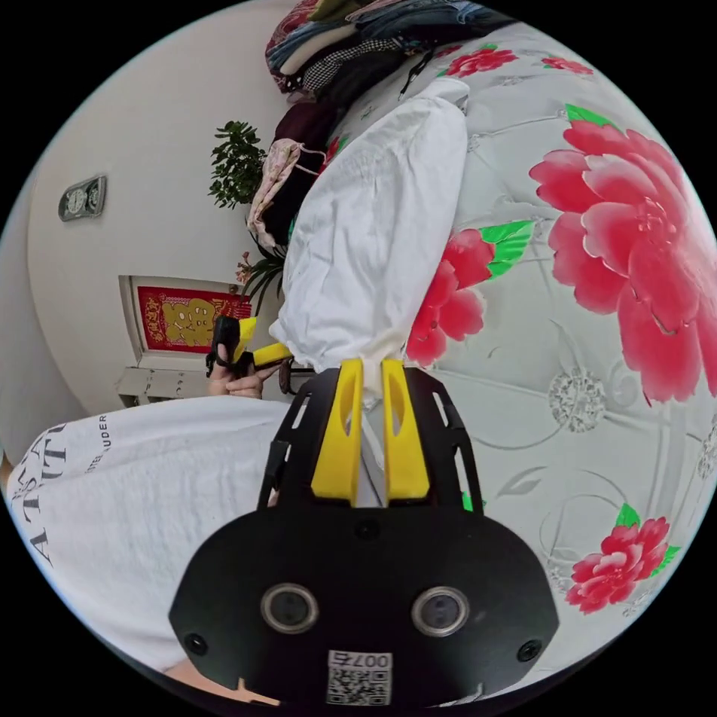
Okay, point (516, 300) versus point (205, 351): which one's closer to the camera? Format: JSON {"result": "point (516, 300)"}
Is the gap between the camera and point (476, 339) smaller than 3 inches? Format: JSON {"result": false}
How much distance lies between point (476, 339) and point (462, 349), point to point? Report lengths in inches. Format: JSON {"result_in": 0.7}
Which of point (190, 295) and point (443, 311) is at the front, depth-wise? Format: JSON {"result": "point (443, 311)"}
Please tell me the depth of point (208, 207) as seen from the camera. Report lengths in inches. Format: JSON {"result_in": 49.5}
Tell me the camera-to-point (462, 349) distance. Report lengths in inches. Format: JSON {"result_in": 7.4}
